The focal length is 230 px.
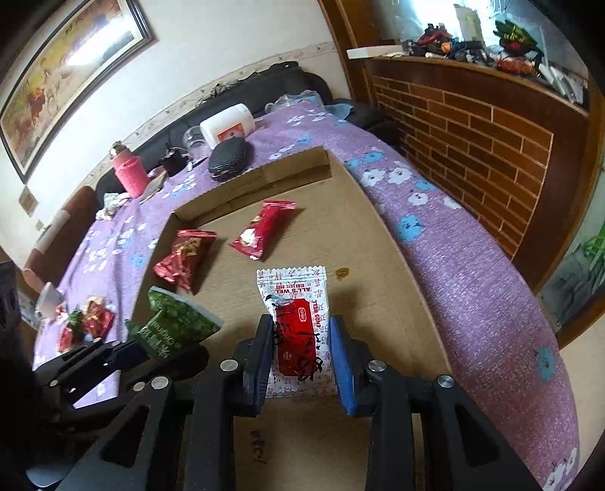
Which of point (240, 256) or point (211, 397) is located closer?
point (211, 397)

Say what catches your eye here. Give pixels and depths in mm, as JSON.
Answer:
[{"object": "white-and-red packet", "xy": [295, 302], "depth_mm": 124}, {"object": "brick-patterned wooden cabinet", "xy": [473, 125], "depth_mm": 478}]

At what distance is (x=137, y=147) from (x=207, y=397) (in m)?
1.98

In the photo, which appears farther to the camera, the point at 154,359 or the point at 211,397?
the point at 154,359

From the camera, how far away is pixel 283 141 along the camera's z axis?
0.36 meters

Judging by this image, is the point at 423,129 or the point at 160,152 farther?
the point at 160,152

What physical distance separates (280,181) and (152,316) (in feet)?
0.65

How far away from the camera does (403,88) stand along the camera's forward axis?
70.5 centimetres

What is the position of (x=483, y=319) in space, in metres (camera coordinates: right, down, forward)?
(0.109, 0.035, 0.102)

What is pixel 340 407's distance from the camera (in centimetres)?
10.9

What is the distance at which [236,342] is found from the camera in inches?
6.14

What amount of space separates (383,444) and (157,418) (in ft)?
0.21

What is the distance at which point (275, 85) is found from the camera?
3.802ft

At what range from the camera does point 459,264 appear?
12.9 cm

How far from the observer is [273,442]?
0.10m

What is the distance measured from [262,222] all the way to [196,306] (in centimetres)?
10.4

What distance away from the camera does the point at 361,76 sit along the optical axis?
3.391ft

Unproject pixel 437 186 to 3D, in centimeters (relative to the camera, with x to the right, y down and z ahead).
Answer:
(59.9, -32.4, 84.0)
